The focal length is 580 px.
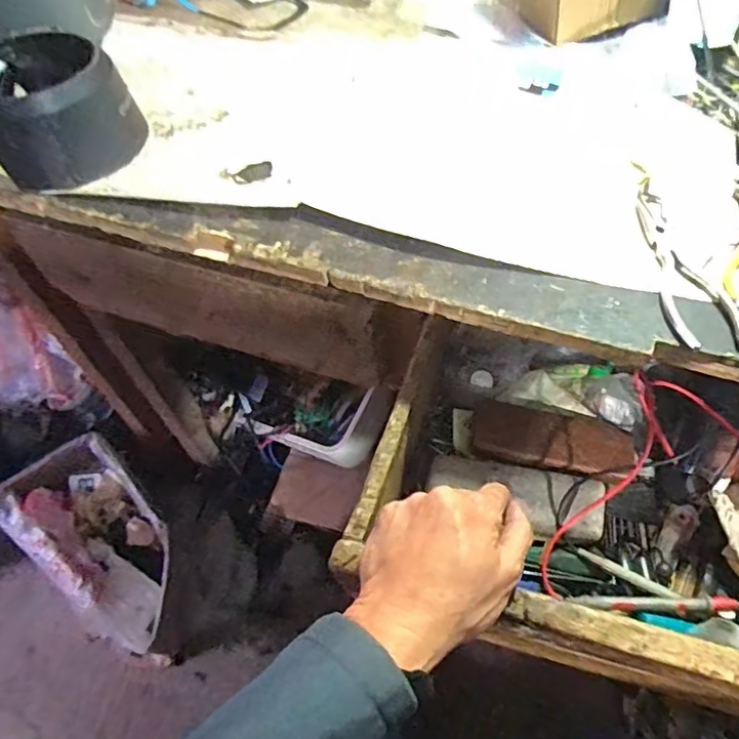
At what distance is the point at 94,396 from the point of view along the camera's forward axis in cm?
118.8

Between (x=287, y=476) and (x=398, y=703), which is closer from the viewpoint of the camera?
(x=398, y=703)

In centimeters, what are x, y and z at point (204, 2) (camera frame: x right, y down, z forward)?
(-19.4, -44.5, 70.5)

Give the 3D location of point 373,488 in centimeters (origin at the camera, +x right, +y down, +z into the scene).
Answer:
(0.7, 8.8, 44.9)

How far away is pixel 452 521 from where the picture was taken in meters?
0.376

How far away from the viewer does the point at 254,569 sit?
3.680ft

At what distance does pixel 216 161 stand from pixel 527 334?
0.320m

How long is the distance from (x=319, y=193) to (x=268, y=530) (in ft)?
2.573

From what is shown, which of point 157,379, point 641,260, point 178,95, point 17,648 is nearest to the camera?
point 641,260

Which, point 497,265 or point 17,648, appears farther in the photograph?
point 17,648

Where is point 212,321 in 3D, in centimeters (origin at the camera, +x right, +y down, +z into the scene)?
(-15.1, -5.1, 60.7)

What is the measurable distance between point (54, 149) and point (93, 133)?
0.114 feet

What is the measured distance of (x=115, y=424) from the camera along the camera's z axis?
1.219m

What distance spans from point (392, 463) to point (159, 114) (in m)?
0.405

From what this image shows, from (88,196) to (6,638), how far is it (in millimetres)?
972

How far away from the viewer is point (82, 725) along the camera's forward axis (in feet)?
3.631

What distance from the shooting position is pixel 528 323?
0.403 metres

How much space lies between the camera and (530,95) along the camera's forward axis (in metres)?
0.550

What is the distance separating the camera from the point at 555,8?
0.557m

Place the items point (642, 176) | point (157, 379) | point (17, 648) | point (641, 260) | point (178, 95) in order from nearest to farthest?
1. point (641, 260)
2. point (642, 176)
3. point (178, 95)
4. point (157, 379)
5. point (17, 648)

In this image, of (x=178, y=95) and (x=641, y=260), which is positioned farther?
(x=178, y=95)

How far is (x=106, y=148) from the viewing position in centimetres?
52.8

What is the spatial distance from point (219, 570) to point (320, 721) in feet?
2.818
